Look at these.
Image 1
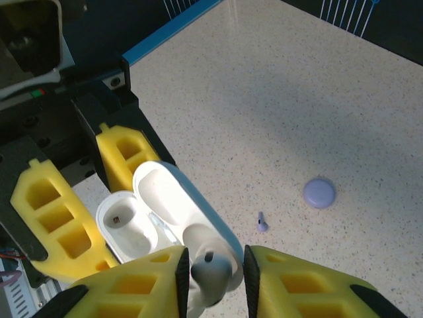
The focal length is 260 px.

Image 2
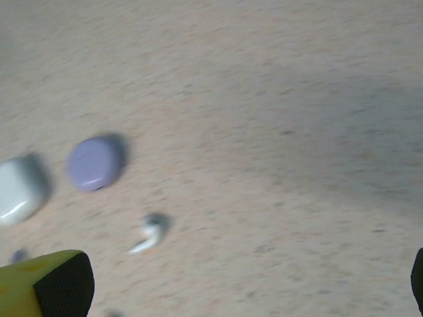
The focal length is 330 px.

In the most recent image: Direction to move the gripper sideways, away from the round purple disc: right.
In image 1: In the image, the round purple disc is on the right.
